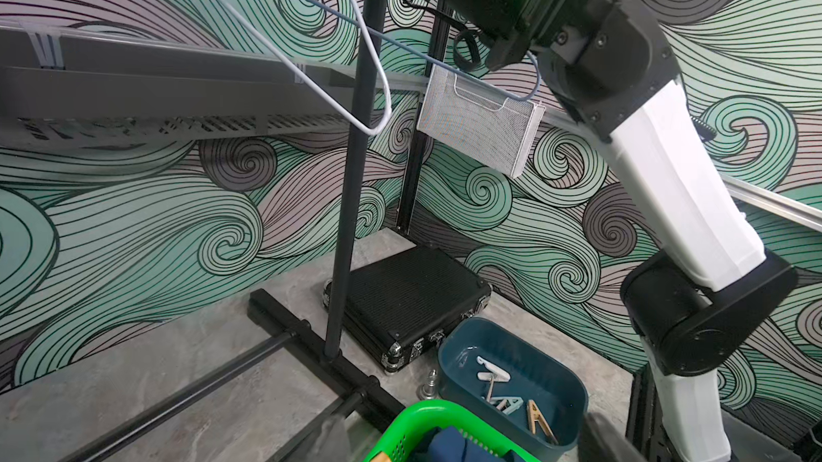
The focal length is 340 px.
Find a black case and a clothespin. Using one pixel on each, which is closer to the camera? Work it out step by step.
Black case: pixel (412, 295), depth ~ 67.2 cm
Clothespin: pixel (538, 418), depth ~ 57.5 cm
Comparison: 57.5 < 67.2
Answer: clothespin
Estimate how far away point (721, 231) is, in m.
0.25
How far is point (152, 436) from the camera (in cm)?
42.6
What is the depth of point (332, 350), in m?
0.53
